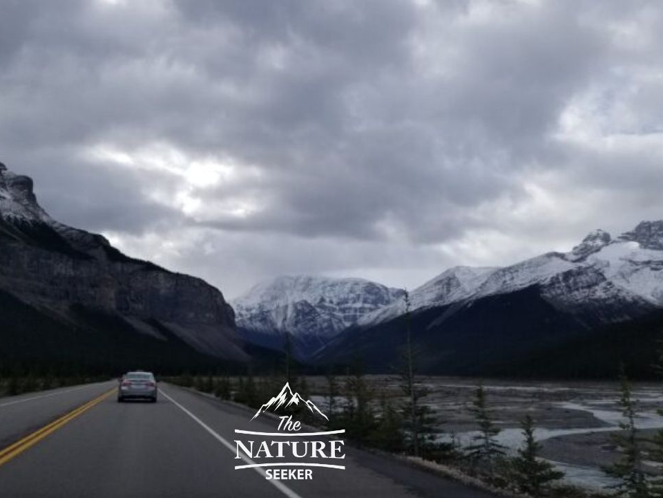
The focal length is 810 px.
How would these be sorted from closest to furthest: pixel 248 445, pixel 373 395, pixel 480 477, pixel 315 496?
pixel 315 496, pixel 480 477, pixel 248 445, pixel 373 395

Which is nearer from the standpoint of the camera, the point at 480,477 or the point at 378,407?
the point at 480,477

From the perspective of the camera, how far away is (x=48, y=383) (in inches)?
2732

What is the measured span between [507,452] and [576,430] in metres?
19.0

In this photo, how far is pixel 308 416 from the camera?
2926cm

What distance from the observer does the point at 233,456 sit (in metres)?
15.6

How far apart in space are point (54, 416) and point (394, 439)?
12793 millimetres

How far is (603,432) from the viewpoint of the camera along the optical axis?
4521 cm

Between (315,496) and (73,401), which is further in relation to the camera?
(73,401)

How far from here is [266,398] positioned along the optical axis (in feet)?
121

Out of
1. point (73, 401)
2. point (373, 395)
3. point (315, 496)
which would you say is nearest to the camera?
point (315, 496)

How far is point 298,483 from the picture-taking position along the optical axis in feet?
40.5

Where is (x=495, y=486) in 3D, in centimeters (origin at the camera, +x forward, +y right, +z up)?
(1343, 268, -390)

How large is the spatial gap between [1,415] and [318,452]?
14618mm

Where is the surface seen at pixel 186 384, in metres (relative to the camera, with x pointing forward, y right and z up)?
(78.81, -14.28, -13.27)

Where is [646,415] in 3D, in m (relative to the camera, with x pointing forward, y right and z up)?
(56.85, 21.61, -11.45)

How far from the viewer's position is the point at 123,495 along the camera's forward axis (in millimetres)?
10801

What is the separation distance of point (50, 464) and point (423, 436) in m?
11.3

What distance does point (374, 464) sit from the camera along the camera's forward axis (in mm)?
15804

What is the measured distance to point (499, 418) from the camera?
178 feet

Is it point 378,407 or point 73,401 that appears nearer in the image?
point 378,407

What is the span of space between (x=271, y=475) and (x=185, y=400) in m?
30.8

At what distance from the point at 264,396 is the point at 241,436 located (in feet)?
56.6
